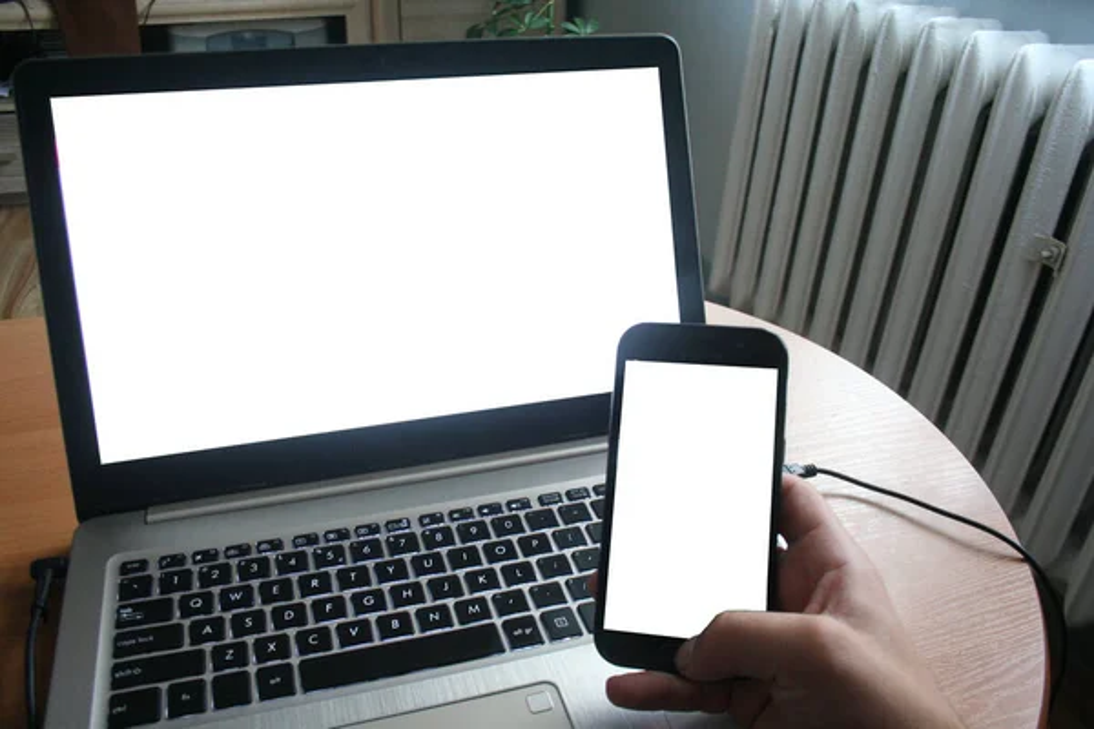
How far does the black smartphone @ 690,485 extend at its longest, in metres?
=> 0.168 m, roughly.
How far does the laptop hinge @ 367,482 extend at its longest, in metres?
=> 0.252 m, roughly.
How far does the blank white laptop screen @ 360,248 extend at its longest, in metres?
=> 0.321 m, roughly.
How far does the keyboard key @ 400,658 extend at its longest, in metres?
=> 0.096 m, roughly.
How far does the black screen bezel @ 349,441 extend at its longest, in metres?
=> 0.352 m, roughly.
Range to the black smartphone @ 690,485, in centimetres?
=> The depth is 60.8 cm.
